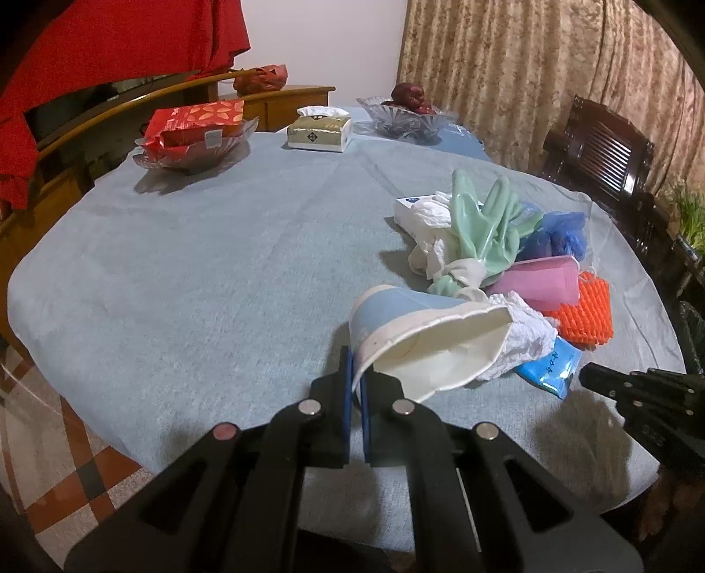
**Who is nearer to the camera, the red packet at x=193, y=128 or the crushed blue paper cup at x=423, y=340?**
The crushed blue paper cup

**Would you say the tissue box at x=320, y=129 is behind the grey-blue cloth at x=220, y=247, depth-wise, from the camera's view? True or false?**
True

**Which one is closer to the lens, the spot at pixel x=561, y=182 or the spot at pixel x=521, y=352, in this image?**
The spot at pixel x=521, y=352

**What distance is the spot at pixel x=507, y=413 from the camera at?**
0.155 m

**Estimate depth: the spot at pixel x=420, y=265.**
0.240 m

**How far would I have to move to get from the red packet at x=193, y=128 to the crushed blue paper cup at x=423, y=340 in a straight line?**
0.415 m

